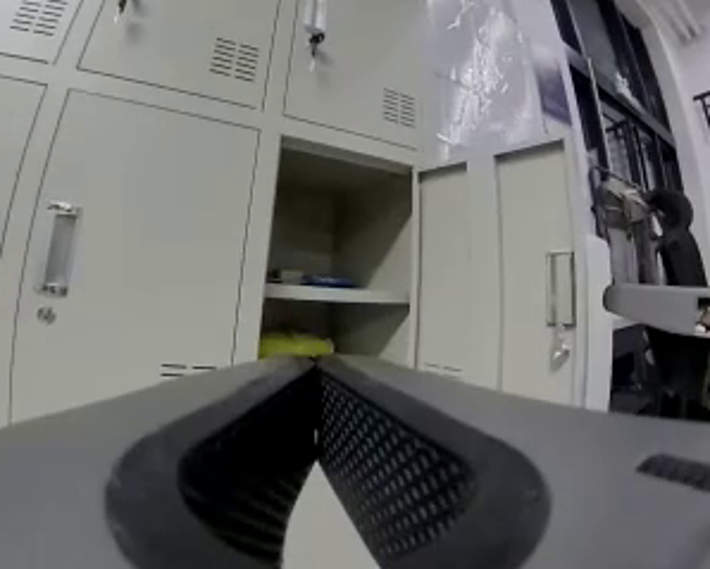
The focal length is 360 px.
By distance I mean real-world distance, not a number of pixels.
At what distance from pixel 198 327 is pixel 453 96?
69.3cm

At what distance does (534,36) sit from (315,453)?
2327 mm

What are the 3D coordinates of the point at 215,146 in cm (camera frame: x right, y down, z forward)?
(-18.3, -17.4, 42.0)

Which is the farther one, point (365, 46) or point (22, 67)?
point (365, 46)

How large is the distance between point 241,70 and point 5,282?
1.365 feet

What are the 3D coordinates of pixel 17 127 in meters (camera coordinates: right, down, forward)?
(-0.407, -0.160, 0.294)

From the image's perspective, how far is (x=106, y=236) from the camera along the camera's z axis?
364 mm

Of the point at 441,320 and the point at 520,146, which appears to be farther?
the point at 441,320

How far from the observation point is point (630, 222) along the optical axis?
1826mm

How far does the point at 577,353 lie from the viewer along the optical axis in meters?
0.420

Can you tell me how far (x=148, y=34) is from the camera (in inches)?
14.08

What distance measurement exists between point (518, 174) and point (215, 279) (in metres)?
0.434

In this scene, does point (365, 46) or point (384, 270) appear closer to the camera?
point (365, 46)

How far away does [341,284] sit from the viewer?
804mm

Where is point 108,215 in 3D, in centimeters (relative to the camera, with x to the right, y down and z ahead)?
(-29.1, -6.7, 36.3)

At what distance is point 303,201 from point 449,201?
16.94 inches

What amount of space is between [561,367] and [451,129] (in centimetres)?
51.5

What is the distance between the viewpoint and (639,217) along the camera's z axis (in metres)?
1.773

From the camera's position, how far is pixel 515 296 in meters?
0.482

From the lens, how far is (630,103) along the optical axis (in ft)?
9.532

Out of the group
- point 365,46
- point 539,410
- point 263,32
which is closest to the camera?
point 539,410

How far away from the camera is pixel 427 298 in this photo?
590mm

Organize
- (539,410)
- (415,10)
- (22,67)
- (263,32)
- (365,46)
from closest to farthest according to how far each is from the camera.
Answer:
(539,410)
(22,67)
(263,32)
(365,46)
(415,10)
